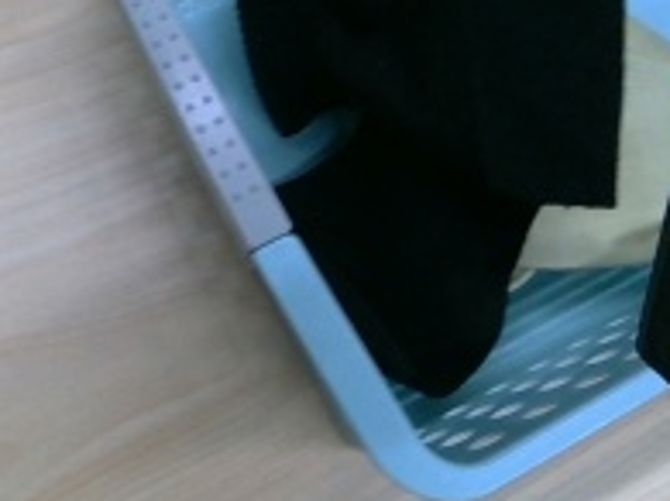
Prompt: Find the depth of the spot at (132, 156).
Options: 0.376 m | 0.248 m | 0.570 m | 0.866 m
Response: 0.248 m

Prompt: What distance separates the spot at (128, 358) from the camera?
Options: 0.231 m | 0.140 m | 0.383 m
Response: 0.231 m

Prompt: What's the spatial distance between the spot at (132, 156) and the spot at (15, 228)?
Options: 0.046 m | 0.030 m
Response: 0.046 m

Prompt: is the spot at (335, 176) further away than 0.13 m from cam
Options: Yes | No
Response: Yes

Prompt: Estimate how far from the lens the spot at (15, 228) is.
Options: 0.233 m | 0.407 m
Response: 0.233 m

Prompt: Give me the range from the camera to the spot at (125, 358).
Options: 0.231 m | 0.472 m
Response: 0.231 m

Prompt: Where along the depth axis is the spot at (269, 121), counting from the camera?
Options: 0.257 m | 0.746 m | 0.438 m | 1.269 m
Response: 0.257 m

